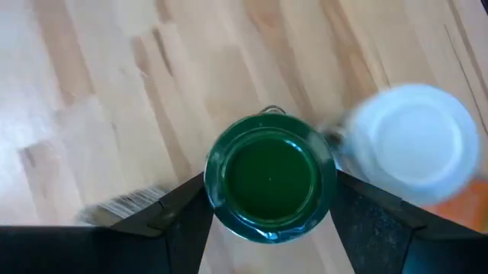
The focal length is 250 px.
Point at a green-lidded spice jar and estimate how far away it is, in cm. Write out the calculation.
Location: (271, 175)
Endpoints: (247, 117), (294, 237)
Size in pixels = sqrt((294 - 247)**2 + (237 - 117)**2) = 129 px
Real size ~ 4.3 cm
Distance = focal length * real size / size in pixels = 250 * 4.3 / 129 = 8.3 cm
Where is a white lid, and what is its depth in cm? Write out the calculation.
Location: (412, 135)
Endpoints: (385, 91), (448, 197)
Size in pixels = sqrt((448 - 385)**2 + (197 - 91)**2) = 123 px
Real size ~ 4.7 cm
Distance = focal length * real size / size in pixels = 250 * 4.7 / 123 = 9.6 cm
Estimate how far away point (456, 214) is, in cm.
18.8
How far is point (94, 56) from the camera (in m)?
0.218
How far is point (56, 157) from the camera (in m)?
0.217
